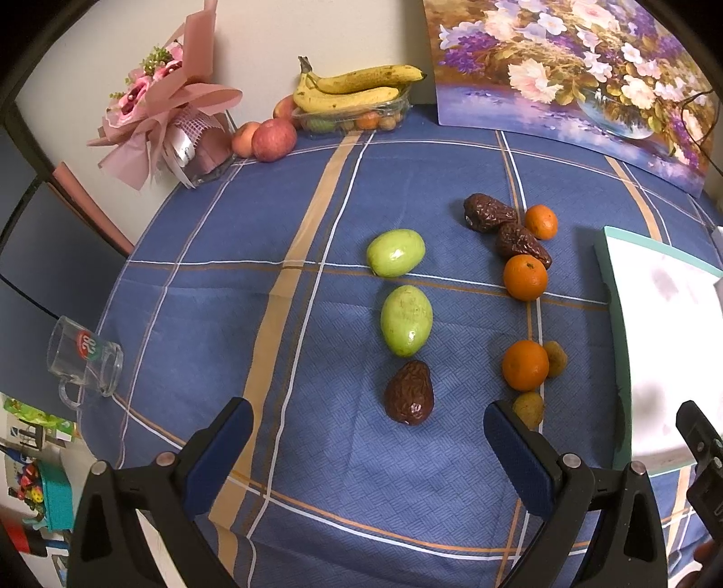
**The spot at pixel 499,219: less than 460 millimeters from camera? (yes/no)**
yes

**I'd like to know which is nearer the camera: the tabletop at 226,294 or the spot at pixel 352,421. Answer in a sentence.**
Checking the tabletop at 226,294 against the spot at pixel 352,421, the one with less depth is the spot at pixel 352,421.

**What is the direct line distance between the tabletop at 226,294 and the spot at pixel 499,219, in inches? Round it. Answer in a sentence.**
From the tabletop at 226,294 to the spot at pixel 499,219 it is 11 inches.

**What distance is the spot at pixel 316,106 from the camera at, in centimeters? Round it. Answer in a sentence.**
Looking through the camera, the spot at pixel 316,106 is about 32 centimeters away.

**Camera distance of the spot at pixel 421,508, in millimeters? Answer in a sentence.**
The range from the camera to the spot at pixel 421,508 is 155 millimeters.

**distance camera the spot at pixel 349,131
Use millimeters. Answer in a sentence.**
The camera sees the spot at pixel 349,131 at a depth of 371 millimeters.

